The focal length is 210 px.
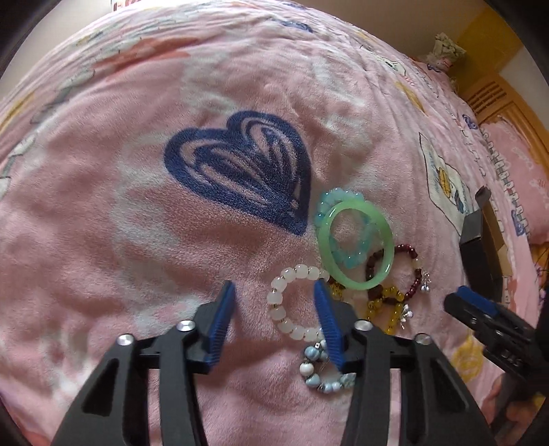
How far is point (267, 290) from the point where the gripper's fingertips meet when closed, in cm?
0.8

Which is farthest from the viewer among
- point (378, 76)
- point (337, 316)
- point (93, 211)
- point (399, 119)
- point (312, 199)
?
point (378, 76)

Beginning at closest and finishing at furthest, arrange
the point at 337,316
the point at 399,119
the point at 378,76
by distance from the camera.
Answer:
the point at 337,316
the point at 399,119
the point at 378,76

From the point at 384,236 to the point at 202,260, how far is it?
15.7 centimetres

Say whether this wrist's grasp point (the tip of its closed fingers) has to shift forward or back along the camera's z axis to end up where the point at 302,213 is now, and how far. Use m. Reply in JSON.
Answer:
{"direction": "forward", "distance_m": 0.034}

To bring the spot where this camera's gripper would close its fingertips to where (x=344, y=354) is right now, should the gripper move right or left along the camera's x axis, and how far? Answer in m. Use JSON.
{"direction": "right", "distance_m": 0.026}

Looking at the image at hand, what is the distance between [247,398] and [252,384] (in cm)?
1.1

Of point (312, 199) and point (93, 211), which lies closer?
point (93, 211)

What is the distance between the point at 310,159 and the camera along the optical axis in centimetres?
17.8

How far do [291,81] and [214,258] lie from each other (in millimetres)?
233

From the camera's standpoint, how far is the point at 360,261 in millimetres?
168

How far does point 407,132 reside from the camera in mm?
258

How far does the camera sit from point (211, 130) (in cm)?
15.7

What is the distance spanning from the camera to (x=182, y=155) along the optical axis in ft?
0.468

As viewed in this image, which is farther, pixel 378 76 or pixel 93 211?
pixel 378 76

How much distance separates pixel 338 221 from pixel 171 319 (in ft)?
0.483

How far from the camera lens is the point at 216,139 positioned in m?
0.155

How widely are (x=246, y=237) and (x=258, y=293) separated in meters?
0.039

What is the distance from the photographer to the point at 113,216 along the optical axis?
0.115m

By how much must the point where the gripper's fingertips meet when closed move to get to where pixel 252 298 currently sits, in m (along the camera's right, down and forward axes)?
(-0.013, 0.005, 0.001)

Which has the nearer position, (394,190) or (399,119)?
(394,190)

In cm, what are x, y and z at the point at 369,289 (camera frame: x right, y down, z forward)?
(8.1, 4.4, 16.1)

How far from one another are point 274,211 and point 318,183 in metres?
0.052

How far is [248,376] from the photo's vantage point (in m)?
0.114

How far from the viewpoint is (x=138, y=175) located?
128 millimetres

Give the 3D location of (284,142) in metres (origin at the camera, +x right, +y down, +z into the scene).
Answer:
(0.010, -0.082, 0.173)

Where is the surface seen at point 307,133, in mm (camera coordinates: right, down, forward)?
(33, -100, 186)
